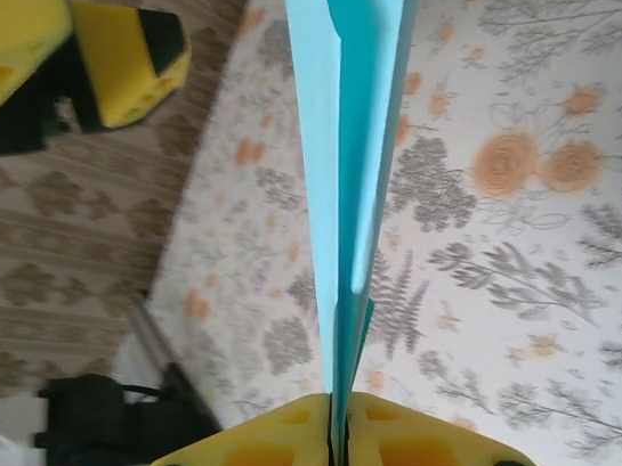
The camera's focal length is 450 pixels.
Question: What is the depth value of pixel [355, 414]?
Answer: It's about 77 mm away.

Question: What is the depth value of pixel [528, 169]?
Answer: It's about 255 mm away.

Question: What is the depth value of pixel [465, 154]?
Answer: It's about 294 mm away.

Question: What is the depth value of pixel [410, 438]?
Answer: It's about 69 mm away.

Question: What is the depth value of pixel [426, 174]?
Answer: It's about 317 mm away.

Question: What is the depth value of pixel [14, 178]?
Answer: It's about 622 mm away.

